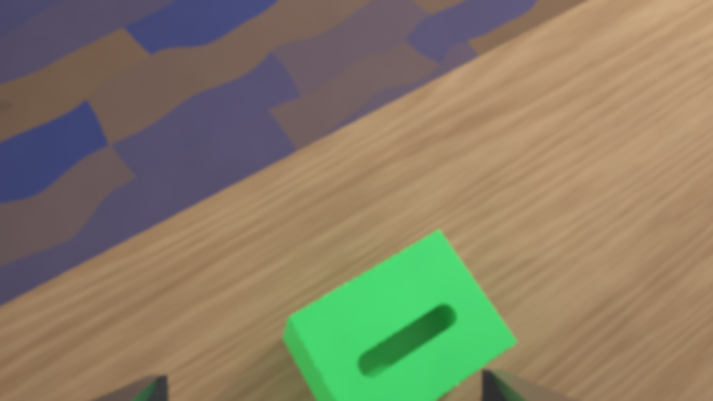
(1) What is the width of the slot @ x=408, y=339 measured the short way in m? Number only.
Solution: 0.008
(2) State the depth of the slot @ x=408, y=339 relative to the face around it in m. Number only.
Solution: 0.013
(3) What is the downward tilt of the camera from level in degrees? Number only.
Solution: 66
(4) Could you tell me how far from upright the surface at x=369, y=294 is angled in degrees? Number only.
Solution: 90
